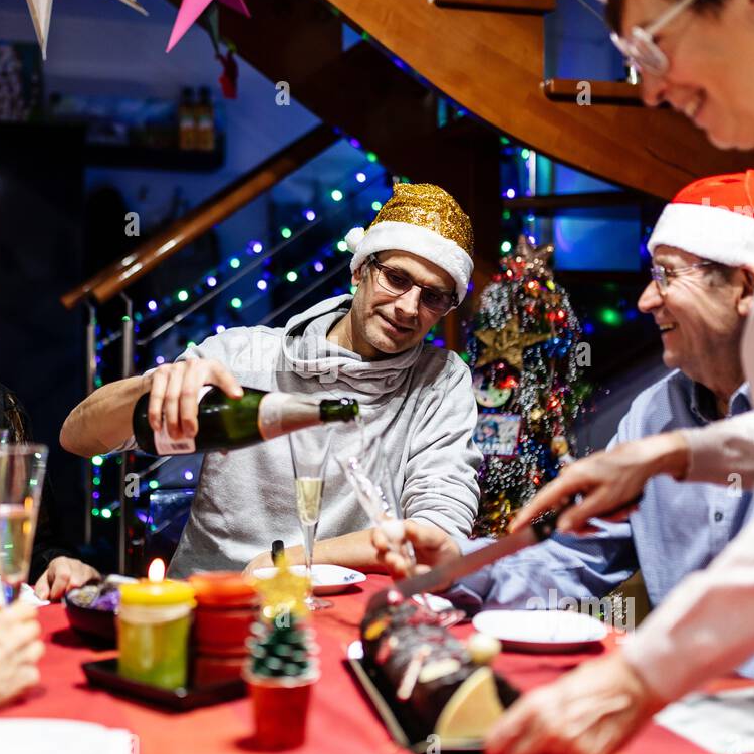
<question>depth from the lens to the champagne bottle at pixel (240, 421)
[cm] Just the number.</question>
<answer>210.9</answer>
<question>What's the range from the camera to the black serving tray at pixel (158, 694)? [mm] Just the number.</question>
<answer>1679</answer>
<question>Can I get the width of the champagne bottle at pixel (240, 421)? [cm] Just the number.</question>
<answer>7.7</answer>
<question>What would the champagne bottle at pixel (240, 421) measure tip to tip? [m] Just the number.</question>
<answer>0.296</answer>
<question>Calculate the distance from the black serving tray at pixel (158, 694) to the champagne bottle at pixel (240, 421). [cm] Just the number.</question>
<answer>52.2</answer>
